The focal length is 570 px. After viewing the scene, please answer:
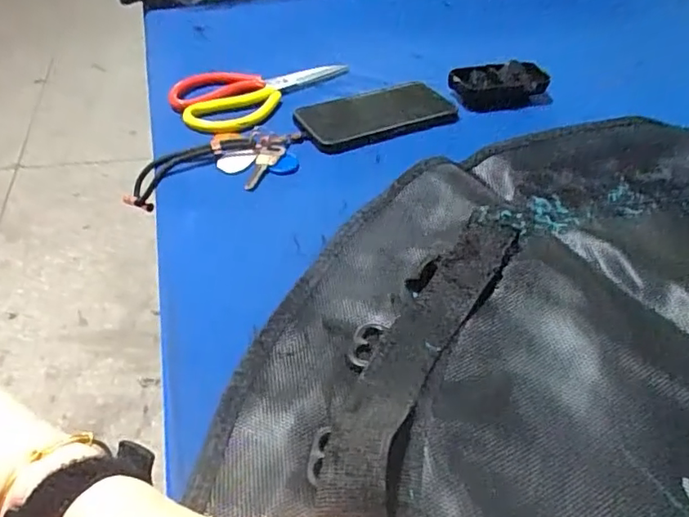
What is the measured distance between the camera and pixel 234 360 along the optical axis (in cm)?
37.2

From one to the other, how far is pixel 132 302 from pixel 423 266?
44.42 inches

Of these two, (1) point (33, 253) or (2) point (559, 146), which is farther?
(1) point (33, 253)

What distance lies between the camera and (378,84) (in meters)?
0.677

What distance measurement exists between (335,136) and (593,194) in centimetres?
24.7

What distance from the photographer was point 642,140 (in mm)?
586

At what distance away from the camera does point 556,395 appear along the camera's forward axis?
0.368 metres

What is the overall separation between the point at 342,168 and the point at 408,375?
241 mm

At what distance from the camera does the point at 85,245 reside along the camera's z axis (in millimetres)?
1540

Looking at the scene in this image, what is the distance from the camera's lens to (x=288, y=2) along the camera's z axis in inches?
33.26

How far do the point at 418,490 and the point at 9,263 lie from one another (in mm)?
1496

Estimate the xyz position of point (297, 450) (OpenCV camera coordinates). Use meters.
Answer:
(-0.027, 0.110, 0.327)

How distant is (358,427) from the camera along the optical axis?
1.062 feet

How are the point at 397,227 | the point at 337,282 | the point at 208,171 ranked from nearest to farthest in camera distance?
1. the point at 337,282
2. the point at 397,227
3. the point at 208,171

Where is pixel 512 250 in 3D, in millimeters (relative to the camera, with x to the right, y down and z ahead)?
(125, -6, 435)

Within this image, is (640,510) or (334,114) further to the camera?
(334,114)

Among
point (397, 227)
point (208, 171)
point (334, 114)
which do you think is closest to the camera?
point (397, 227)

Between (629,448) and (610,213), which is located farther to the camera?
(610,213)

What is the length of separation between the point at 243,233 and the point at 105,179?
4.810 feet

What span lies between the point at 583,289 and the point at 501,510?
7.37 inches

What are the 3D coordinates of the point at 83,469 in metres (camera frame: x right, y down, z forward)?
(-0.114, 0.092, 0.246)

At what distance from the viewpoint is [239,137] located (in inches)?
22.25

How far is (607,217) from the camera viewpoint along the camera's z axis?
1.666 feet
